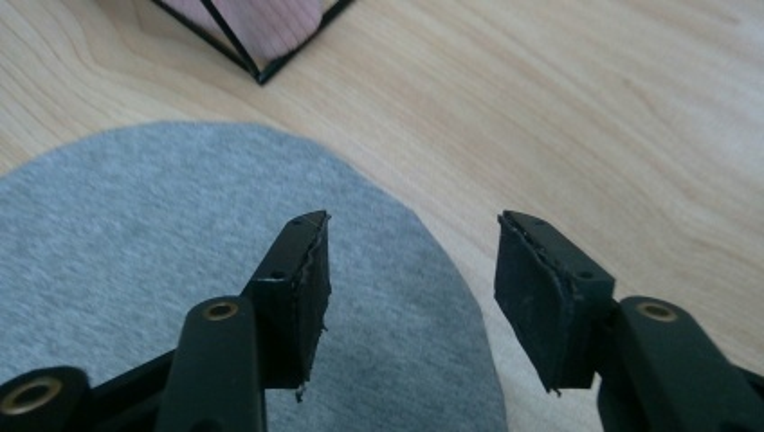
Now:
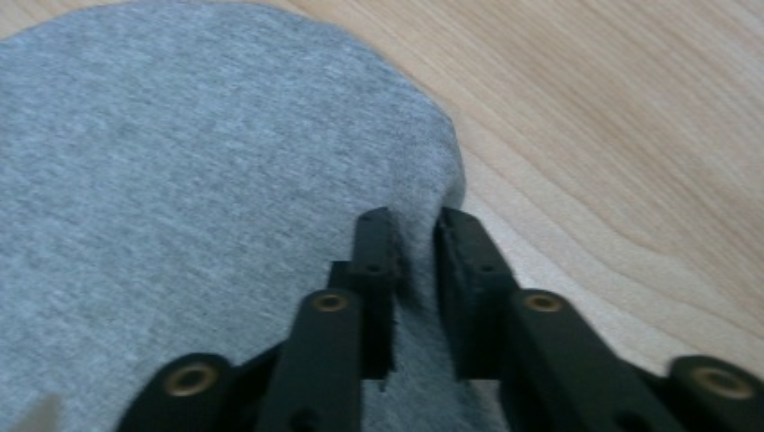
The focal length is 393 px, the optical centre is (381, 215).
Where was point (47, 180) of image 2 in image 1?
[67, 277]
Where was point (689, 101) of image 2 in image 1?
[590, 189]
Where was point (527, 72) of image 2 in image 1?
[465, 171]
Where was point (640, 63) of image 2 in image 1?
[551, 161]
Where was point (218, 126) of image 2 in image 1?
[218, 224]
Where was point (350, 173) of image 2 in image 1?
hidden
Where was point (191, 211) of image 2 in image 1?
[194, 298]
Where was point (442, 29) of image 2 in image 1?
[396, 139]
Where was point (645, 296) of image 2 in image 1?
hidden
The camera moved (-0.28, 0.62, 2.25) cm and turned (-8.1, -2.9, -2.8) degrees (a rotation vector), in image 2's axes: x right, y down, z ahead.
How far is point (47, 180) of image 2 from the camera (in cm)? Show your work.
In image 1: (67, 277)
Lens distortion: small
Corrected for the turn = (67, 277) rotated by (8.1, 2.9, 2.8) degrees = (100, 206)
Parallax in x = 100 - 47 = 53 px
Pixels from centre = 100 - 381 = -281 px
Depth = (focal length * move right - pixels from centre * move ahead) / parallax = (393 * (-0.28) - (-281) * 2.25) / 53 = (-110.04 - (-632.25)) / 53 = 522.21 / 53 = 9.9 cm
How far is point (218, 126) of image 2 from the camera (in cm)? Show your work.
In image 1: (218, 224)
Lens distortion: small
Corrected for the turn = (218, 224) rotated by (8.1, 2.9, 2.8) degrees = (241, 161)
Parallax in y = 161 - 126 = 35 px
Pixels from centre = 161 - 215 = -54 px
Depth = (focal length * move down - pixels from centre * move ahead) / parallax = (393 * 0.62 - (-54) * 2.25) / 35 = (243.66 - (-121.5)) / 35 = 365.16 / 35 = 10.4 cm
